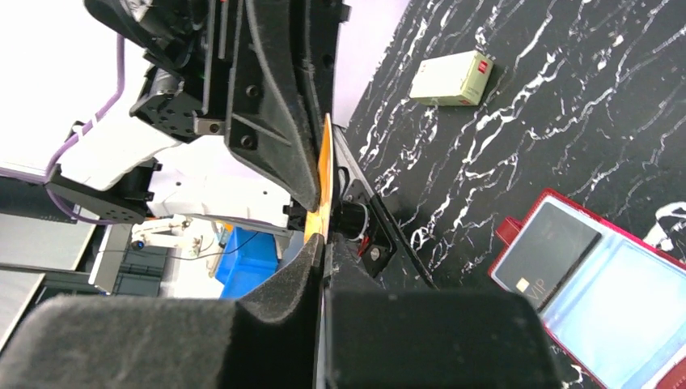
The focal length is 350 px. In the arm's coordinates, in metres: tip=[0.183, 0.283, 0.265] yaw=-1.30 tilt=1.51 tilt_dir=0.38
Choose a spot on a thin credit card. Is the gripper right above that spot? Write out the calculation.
Thin credit card: pixel (556, 241)
Where the gripper would land: (619, 311)
Error right in the picture ≈ -0.022 m
Error up in the picture ≈ 0.065 m
Picture right, in the arm's axes = (cos(yaw), sin(yaw)) = (cos(-1.30), sin(-1.30)) = (0.267, -0.964)
Picture up, in the arm's axes = (-sin(yaw), cos(yaw)) = (0.964, 0.267)
Move = error right · picture right + error up · picture up = -0.022 · (0.267, -0.964) + 0.065 · (0.964, 0.267) = (0.057, 0.039) m
Goal = tip + move = (0.183, 0.283) + (0.057, 0.039) = (0.240, 0.322) m
Distance to move = √(0.057² + 0.039²) = 0.069 m
Lined up (within 0.02 m)? 0.069 ≥ 0.02, so no
